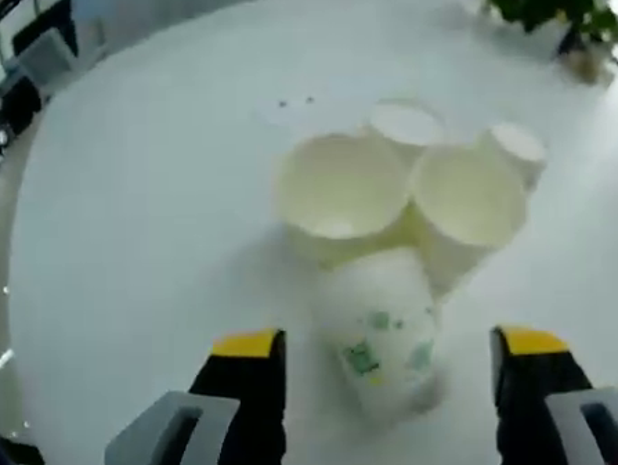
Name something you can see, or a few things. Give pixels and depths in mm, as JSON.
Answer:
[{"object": "white table", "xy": [145, 213], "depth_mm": 262}, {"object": "printed paper cup", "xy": [386, 330], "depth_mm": 133}]

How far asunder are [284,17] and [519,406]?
0.699 metres

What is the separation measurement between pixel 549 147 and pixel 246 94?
39.6cm

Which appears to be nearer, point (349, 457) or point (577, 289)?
point (349, 457)

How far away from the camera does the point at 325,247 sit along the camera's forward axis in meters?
0.147

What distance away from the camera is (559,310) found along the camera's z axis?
170 millimetres

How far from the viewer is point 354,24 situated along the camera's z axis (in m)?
0.471

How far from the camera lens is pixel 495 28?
1.575ft

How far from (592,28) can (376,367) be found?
0.738 meters

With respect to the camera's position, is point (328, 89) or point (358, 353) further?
point (328, 89)

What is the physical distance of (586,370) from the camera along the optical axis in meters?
0.137

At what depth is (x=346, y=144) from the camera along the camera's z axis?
0.164 m

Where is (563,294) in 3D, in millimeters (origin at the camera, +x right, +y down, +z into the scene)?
(208, 59, 176)

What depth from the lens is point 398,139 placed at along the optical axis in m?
0.162

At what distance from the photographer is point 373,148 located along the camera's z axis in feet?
0.526

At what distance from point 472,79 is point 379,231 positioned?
365 mm

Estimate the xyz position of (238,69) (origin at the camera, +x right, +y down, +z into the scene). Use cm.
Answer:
(-12.0, -23.7, 39.0)

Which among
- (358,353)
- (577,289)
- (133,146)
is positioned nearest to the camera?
(358,353)
